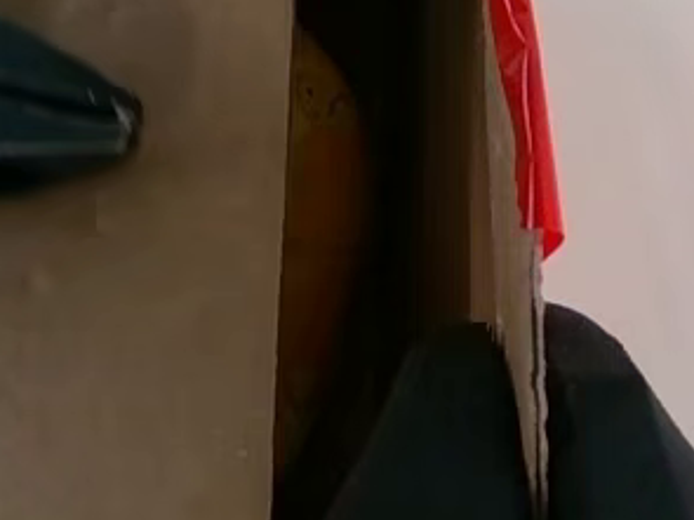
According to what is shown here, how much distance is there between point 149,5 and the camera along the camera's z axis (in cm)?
11.4

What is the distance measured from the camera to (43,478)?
97 mm

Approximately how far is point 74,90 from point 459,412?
6.3 cm

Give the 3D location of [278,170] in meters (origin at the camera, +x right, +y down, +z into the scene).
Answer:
(-0.008, -0.011, 0.112)

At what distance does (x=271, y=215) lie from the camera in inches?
4.35

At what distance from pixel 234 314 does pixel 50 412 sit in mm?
21

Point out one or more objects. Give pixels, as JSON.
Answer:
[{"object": "red tape", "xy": [509, 15]}]

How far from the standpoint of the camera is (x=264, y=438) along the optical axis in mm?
98

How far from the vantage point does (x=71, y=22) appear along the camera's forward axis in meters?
0.113

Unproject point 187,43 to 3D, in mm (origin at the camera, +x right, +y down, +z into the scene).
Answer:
(-19, -26, 113)

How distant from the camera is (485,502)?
6.1 centimetres

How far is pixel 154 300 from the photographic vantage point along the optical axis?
105 millimetres

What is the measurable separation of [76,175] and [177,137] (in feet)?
0.039

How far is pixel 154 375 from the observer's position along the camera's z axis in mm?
101
